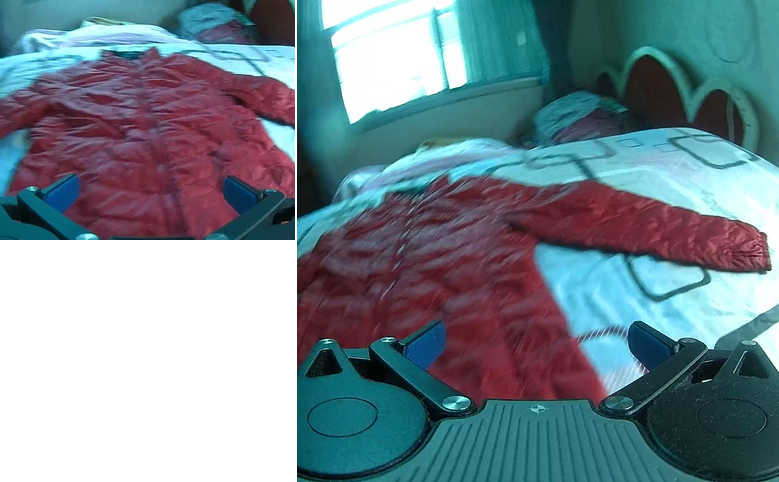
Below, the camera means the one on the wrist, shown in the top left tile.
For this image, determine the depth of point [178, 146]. It's about 33.5cm away.
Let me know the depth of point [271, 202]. Around 7.9cm.
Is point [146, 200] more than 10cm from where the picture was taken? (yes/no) yes
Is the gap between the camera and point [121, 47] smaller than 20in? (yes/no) no
